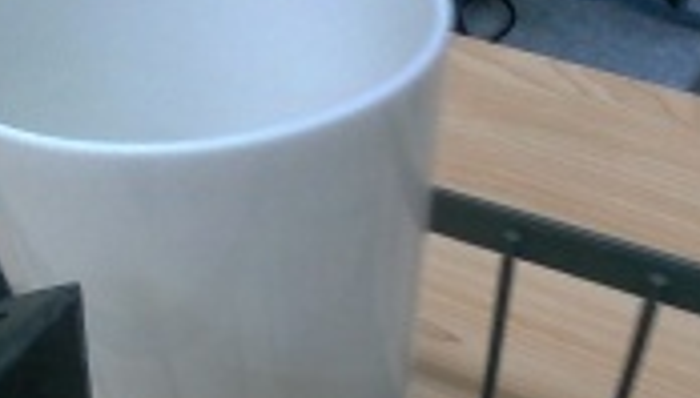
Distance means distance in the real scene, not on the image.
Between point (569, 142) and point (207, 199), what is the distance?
0.29 meters

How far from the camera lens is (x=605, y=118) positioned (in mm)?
384

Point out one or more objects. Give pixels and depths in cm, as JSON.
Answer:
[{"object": "white cup", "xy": [195, 199], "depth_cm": 10.1}]

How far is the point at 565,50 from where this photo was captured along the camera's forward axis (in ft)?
5.58

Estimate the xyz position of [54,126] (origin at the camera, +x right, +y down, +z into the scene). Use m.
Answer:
(-0.050, -0.012, 0.149)

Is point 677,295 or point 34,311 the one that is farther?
point 677,295

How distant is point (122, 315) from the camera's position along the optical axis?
0.378 ft

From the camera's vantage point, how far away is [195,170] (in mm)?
98

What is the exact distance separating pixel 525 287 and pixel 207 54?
170 millimetres

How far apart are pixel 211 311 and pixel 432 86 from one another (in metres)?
0.04

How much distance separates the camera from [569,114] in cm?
38.7

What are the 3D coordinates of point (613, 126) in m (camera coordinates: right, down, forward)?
(0.112, -0.030, 0.378)

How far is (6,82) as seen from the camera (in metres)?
0.14

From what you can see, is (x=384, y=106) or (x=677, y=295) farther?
(x=677, y=295)

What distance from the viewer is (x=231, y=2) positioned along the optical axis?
0.517 feet

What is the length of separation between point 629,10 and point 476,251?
165.5 cm

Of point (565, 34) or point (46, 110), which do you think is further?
point (565, 34)

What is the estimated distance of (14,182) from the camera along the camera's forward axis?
10.5cm
